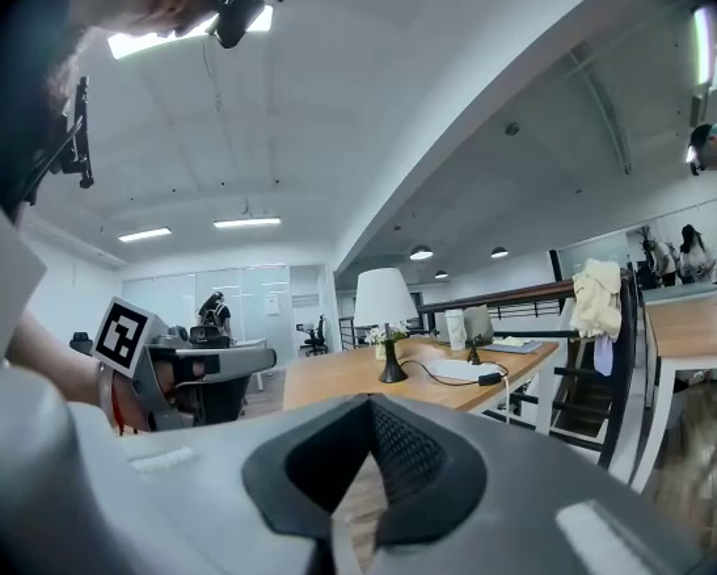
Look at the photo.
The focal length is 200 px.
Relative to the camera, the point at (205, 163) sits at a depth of 2.61 metres.
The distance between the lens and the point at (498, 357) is 0.59 metres.
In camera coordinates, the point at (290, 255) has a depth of 4.37 metres.
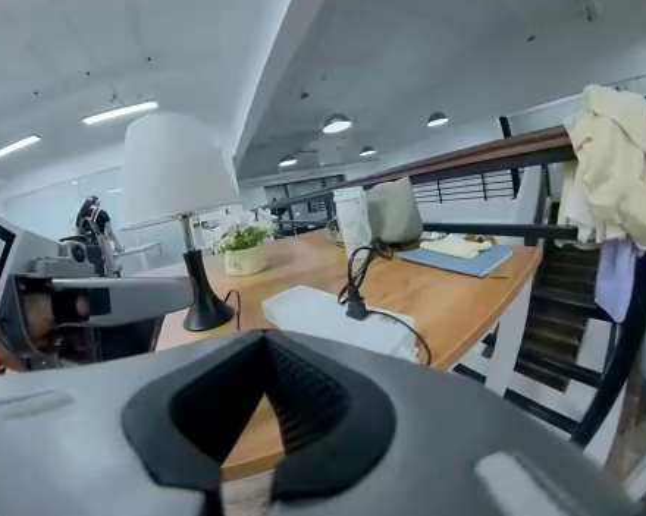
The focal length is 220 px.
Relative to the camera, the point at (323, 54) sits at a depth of 2.64 metres.
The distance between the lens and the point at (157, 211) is 0.22 metres.
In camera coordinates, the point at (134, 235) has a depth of 3.06 metres.
